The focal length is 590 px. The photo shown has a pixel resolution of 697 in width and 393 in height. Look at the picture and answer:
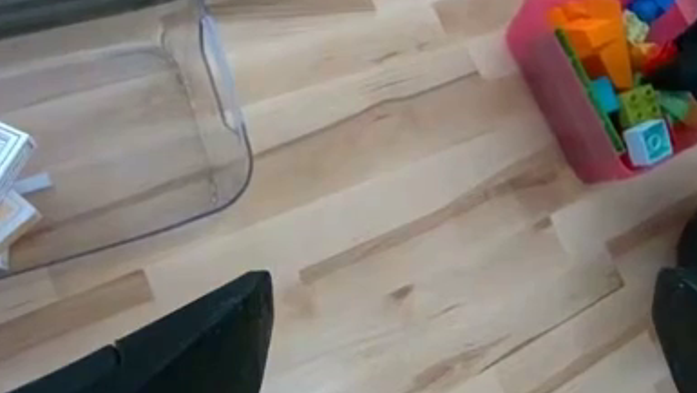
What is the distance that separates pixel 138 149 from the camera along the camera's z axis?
0.43 m

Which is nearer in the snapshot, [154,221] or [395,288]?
[154,221]

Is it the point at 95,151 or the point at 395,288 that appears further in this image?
the point at 395,288

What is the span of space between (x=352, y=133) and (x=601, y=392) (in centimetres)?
30.3

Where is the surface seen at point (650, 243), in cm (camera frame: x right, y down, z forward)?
(28.6, 4.5, 52.5)

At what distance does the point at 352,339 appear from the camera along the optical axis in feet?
1.44

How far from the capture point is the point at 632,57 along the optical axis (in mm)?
529

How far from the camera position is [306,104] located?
47.2 cm

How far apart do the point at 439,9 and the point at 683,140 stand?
0.27m

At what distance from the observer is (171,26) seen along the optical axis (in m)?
0.46

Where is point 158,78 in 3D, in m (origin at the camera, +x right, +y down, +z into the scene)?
(-0.138, -0.087, 0.448)

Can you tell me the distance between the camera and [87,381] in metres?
0.07

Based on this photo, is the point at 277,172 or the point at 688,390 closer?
the point at 688,390

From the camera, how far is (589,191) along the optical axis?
0.52 metres

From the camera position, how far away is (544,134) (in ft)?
1.72

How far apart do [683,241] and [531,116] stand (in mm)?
189

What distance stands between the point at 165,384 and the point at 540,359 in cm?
45.2
